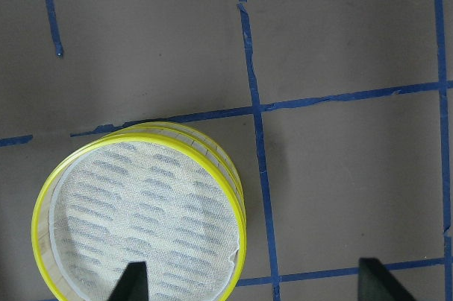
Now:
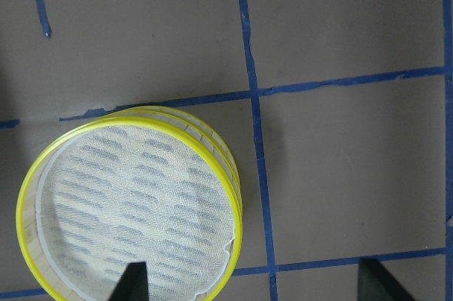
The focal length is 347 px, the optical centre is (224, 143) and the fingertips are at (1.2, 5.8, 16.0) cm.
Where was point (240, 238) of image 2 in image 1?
[244, 249]
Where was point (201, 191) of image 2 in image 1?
[207, 203]
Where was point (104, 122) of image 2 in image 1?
[114, 138]
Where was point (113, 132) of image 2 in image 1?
[123, 148]
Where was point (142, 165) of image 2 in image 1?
[150, 179]
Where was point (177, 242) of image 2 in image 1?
[184, 253]
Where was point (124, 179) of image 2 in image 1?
[133, 193]
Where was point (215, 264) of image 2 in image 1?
[220, 274]
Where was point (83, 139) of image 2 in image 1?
[94, 154]
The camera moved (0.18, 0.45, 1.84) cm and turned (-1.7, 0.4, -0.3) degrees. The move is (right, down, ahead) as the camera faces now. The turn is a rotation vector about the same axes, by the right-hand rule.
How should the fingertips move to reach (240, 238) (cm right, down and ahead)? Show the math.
Same point in image 1: (244, 249)
Lens distortion: small
Corrected for the turn = (244, 249) rotated by (1.7, -0.4, 0.3) degrees = (241, 238)
Shift in x = 241 - 240 = 1 px, too small to triangulate
Depth by eye ≈ 33.3 cm
Right of the camera = (x - centre x) × depth / focal length = (240 - 224) × 33.3 / 347 = 1.5 cm
Down from the camera = (y - centre y) × depth / focal length = (238 - 143) × 33.3 / 347 = 9.1 cm
Offset = (right, down, depth) - fingertips = (1.5, 9.1, 33.3) - (1.2, 5.8, 16.0) = (0.3, 3.3, 17.3) cm
Between the fingers? no
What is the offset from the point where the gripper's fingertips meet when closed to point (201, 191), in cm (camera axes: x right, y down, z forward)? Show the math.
Same point in image 1: (207, 203)
Lens distortion: small
Corrected for the turn = (207, 203) rotated by (1.7, -0.4, 0.3) degrees = (204, 192)
Shift in x = 204 - 201 = 3 px, too small to triangulate
Depth by eye ≈ 35.7 cm
Right of the camera = (x - centre x) × depth / focal length = (201 - 224) × 35.7 / 347 = -2.4 cm
Down from the camera = (y - centre y) × depth / focal length = (191 - 143) × 35.7 / 347 = 4.9 cm
Offset = (right, down, depth) - fingertips = (-2.4, 4.9, 35.7) - (1.2, 5.8, 16.0) = (-3.6, -0.9, 19.7) cm
Between the fingers? no
